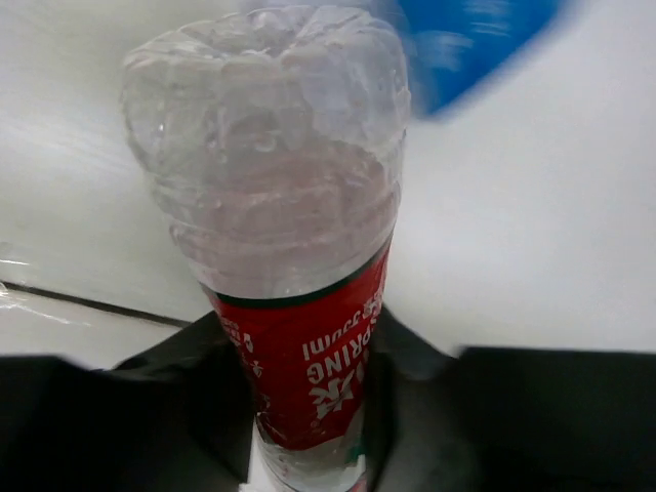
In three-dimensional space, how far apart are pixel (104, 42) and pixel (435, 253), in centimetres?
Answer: Close to 20.6 centimetres.
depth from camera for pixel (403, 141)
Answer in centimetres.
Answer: The camera is 21.1 centimetres from pixel (403, 141).
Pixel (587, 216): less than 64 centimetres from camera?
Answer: yes
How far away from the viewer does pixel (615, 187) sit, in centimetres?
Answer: Its depth is about 28.8 centimetres.
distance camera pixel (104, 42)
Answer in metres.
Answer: Somewhere near 0.151 metres.
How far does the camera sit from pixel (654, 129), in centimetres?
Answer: About 27.2 centimetres from the camera.
